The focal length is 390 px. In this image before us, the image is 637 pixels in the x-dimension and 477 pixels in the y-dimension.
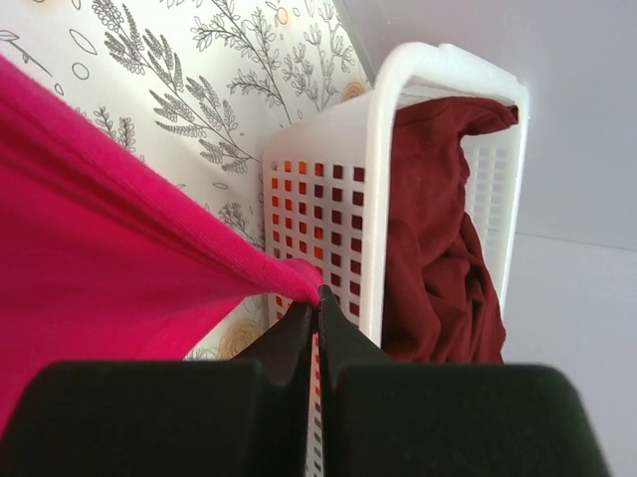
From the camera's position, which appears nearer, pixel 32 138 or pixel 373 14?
pixel 32 138

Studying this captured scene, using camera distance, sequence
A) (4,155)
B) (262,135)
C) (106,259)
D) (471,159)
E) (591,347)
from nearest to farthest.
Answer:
(4,155)
(106,259)
(262,135)
(471,159)
(591,347)

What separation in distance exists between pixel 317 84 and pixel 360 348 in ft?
0.751

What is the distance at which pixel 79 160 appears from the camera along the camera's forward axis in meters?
0.128

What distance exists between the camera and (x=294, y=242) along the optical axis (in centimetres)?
21.7

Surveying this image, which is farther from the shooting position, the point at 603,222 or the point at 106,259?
the point at 603,222

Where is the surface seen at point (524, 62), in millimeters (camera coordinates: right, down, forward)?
(155, -137, 293)

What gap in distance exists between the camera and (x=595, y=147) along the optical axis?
1.096 ft

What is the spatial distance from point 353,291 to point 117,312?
0.101m

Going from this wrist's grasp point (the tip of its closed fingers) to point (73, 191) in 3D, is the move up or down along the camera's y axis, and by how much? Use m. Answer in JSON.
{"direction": "up", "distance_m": 0.037}

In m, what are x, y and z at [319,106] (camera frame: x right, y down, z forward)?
(0.001, -0.097, 0.279)

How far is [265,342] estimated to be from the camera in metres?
0.090

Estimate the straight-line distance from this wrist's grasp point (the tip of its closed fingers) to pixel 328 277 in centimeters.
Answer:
4.6

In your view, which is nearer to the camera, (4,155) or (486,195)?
(4,155)

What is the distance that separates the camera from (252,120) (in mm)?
231

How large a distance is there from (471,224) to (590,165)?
14.5 centimetres

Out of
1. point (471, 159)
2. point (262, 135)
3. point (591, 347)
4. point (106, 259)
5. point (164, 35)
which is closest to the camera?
point (106, 259)

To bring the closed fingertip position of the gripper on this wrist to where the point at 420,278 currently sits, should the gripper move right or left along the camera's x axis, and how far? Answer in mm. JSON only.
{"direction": "right", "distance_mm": 51}

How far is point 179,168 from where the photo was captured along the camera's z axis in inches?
7.81

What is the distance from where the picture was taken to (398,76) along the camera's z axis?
5.92 inches

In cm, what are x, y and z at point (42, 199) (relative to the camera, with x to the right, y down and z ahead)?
(-9.3, -1.5, 13.0)

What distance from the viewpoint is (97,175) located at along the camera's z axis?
132 mm

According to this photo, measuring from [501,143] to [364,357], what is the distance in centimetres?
32.3

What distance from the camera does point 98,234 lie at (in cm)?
14.0

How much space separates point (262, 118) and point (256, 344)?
17.9 cm

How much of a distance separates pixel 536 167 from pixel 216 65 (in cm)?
32.5

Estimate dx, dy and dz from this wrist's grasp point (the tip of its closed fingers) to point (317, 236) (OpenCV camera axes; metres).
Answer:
(0.000, -0.023, 0.048)
